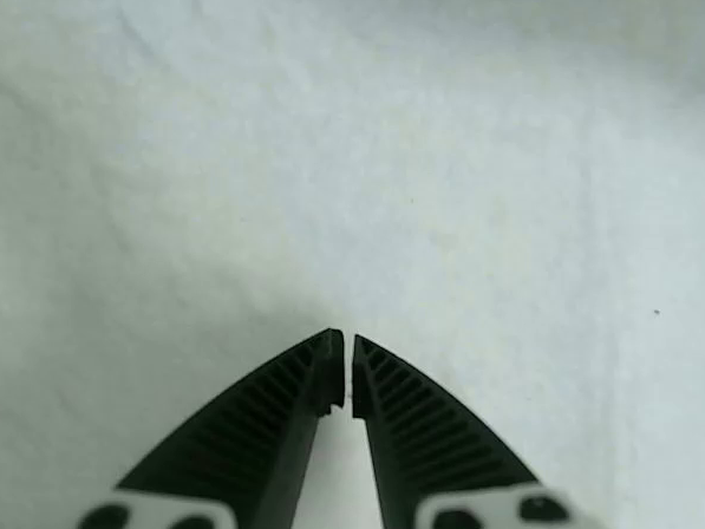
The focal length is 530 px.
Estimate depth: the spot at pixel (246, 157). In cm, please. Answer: 14.3 centimeters from the camera.
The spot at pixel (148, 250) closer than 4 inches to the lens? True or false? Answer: false
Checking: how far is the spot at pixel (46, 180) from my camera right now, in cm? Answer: It's about 14.3 centimeters away.
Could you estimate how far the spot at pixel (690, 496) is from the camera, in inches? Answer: About 5.3 inches.
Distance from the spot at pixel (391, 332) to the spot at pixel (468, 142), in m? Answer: Best guess: 0.055 meters.
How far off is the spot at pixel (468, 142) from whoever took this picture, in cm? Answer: Maybe 14.3 centimeters.
